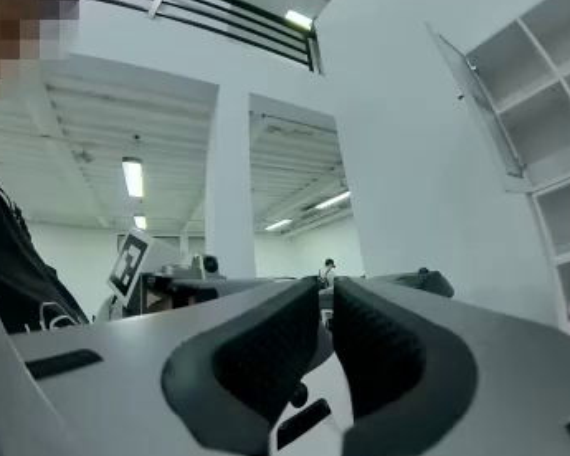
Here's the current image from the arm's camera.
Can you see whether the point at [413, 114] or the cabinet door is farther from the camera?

point at [413, 114]

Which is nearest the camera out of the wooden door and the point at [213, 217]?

Can't see any wooden door

